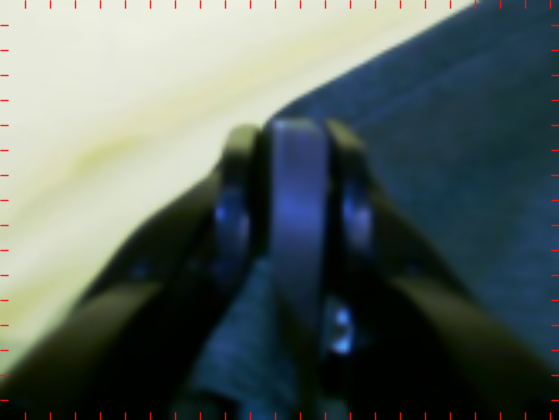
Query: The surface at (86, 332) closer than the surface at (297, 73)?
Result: Yes.
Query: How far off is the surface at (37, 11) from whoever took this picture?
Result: 0.18 meters.
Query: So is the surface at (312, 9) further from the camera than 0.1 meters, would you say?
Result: Yes.
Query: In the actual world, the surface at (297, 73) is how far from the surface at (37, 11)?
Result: 0.07 meters.
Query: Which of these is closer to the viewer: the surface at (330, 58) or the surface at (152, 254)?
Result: The surface at (152, 254).
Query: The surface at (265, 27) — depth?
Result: 0.19 meters.
